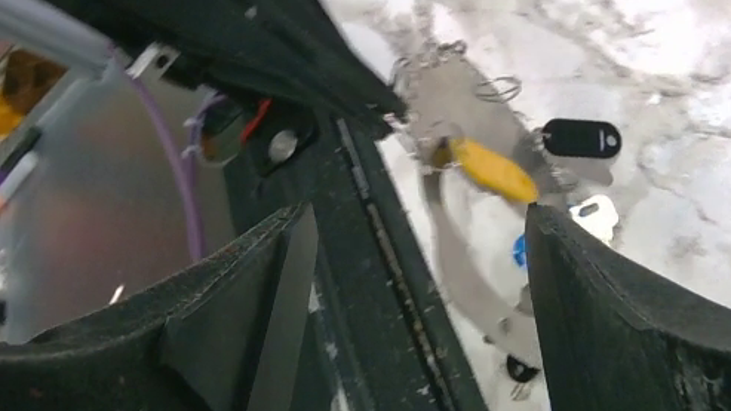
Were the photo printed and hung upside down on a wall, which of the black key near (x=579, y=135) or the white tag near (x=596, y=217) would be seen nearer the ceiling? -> The white tag
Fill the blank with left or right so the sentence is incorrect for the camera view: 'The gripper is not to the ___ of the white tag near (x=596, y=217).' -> Left
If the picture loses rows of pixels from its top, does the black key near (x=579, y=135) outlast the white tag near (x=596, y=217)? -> No
